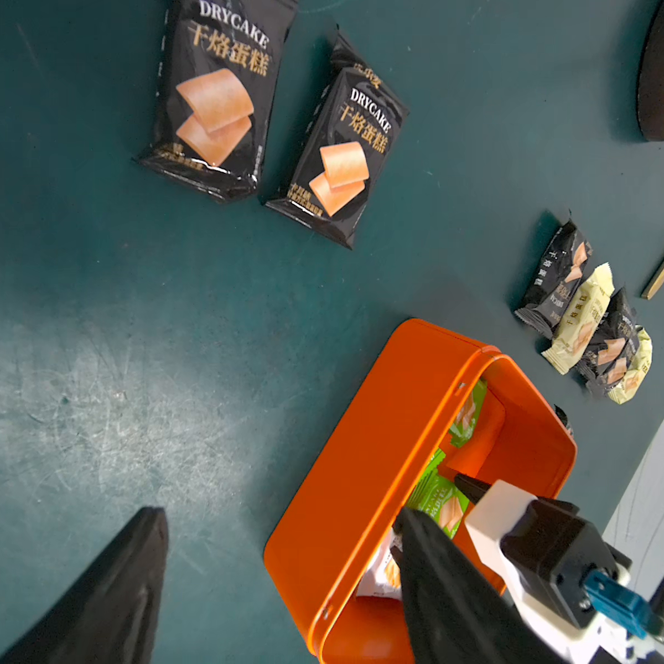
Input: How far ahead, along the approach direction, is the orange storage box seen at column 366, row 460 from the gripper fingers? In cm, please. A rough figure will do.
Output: 9 cm
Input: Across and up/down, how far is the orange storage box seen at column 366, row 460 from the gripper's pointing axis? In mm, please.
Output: Right: 46 mm, down: 67 mm
